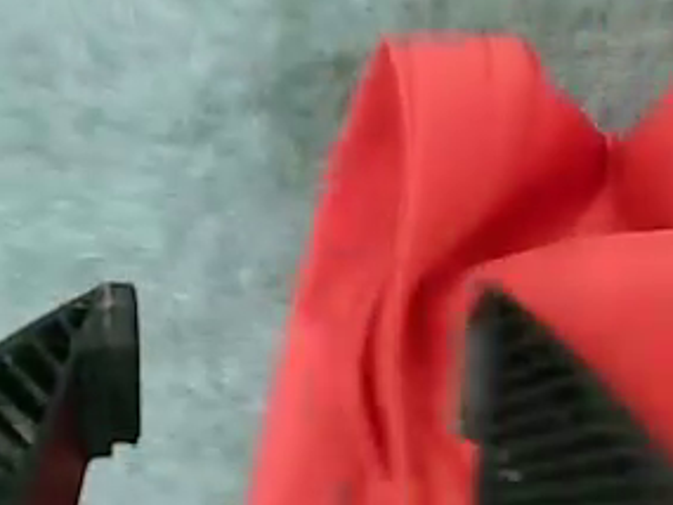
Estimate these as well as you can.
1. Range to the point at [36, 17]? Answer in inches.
~7.0 in
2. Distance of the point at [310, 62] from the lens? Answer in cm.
~18.6 cm
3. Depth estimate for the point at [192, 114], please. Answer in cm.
~18.3 cm
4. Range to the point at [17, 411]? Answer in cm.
~10.5 cm
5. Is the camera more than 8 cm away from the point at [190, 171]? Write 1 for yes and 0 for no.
1
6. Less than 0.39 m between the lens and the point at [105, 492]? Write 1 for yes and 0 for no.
1
